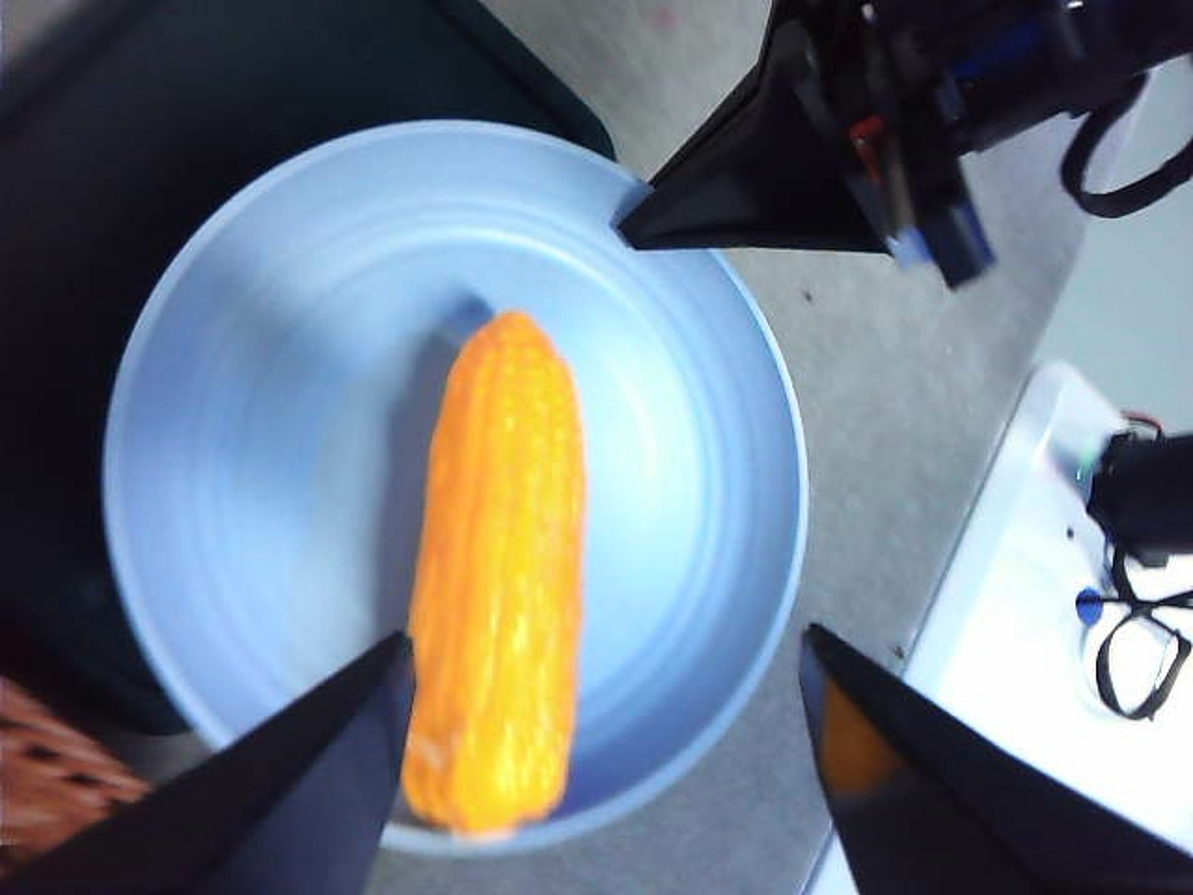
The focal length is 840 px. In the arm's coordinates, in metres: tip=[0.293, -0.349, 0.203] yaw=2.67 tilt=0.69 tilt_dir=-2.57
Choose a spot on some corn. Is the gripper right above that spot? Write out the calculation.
Corn: pixel (494, 597)
Spot straight below the gripper: (466, 650)
Gap right in the image ≈ 0.007 m
Gap up in the image ≈ 0.013 m
Image right, in the arm's axes = (cos(yaw), sin(yaw)) = (cos(2.67), sin(2.67)) = (-0.891, 0.454)
Image up, in the arm's axes = (-sin(yaw), cos(yaw)) = (-0.454, -0.891)
Move = gap right × image right + gap up × image up = 0.007 × (-0.891, 0.454) + 0.013 × (-0.454, -0.891) = (-0.012, -0.008) m
Goal = tip + move = (0.293, -0.349) + (-0.012, -0.008) = (0.281, -0.357) m
Distance to move = √((-0.012)² + (-0.008)²) = 0.014 m
Lined up (within 0.02 m)? 0.014 < 0.02, so yes
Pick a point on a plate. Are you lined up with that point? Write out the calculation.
Plate: pixel (261, 373)
Spot straight below the gripper: (466, 650)
Gap right in the image ≈ -0.053 m
Gap up in the image ≈ 0.079 m
Image right, in the arm's axes = (cos(yaw), sin(yaw)) = (cos(2.67), sin(2.67)) = (-0.891, 0.454)
Image up, in the arm's axes = (-sin(yaw), cos(yaw)) = (-0.454, -0.891)
Move = gap right × image right + gap up × image up = -0.053 × (-0.891, 0.454) + 0.079 × (-0.454, -0.891) = (0.011, -0.094) m
Goal = tip + move = (0.293, -0.349) + (0.011, -0.094) = (0.304, -0.443) m
Distance to move = √(0.011² + (-0.094)²) = 0.095 m
Lined up (within 0.02 m)? 0.095 ≥ 0.02, so no
